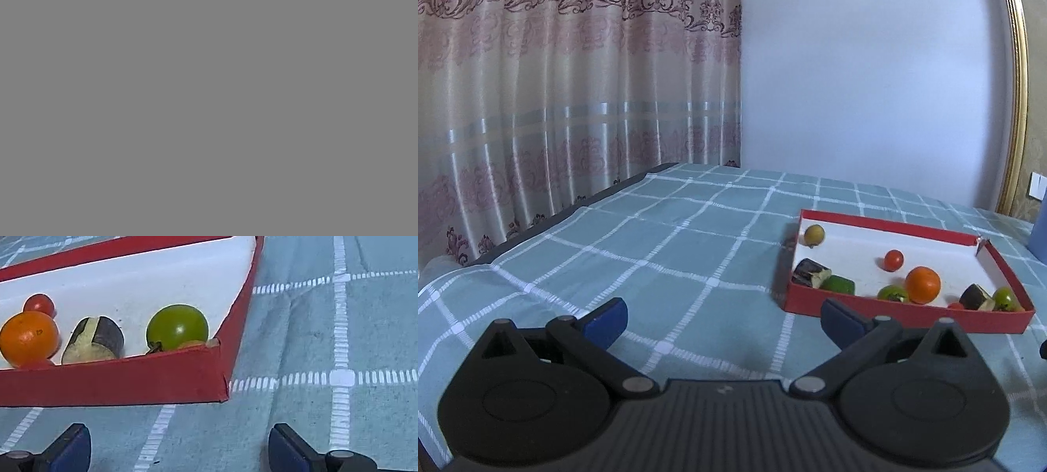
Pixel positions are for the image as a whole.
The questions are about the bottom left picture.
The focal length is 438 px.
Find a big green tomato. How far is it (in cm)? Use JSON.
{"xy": [177, 326], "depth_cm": 24.0}
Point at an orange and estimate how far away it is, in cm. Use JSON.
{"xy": [28, 337], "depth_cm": 29.4}
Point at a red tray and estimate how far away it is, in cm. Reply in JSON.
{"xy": [69, 389], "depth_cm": 24.1}
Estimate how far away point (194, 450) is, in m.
0.20
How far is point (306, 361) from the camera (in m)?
0.23
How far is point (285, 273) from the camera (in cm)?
32.0
